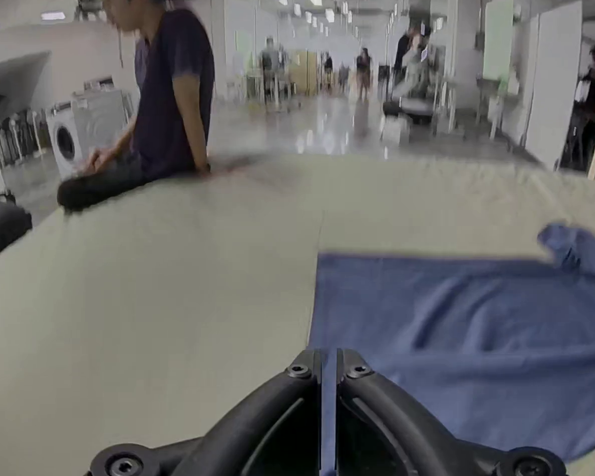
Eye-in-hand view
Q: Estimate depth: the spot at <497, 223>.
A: ~501 millimeters.
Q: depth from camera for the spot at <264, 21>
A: ~5546 millimeters.
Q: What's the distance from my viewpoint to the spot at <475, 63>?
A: ~3898 millimeters.
